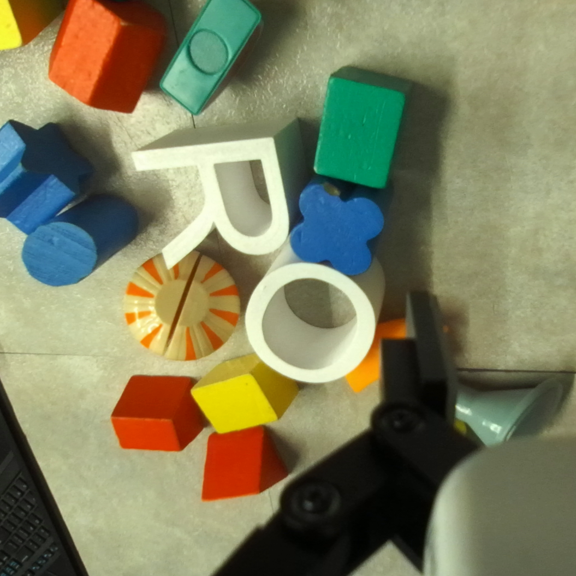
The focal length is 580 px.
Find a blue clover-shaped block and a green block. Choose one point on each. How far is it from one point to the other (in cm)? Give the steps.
Blue clover-shaped block: pixel (337, 230), depth ≈ 24.9 cm
Green block: pixel (366, 93), depth ≈ 22.7 cm
Gap across the image ≈ 5.2 cm
Depth gap = 24.9 − 22.7 = 2.2 cm
Straight-line distance = √(gap across the image² + depth gap²) = √(5.2² + 2.2²) = 5.6 cm
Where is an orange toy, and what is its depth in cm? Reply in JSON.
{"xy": [112, 31], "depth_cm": 22.8}
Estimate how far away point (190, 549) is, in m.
0.437
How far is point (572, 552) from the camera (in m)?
0.067
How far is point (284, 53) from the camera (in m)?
0.257
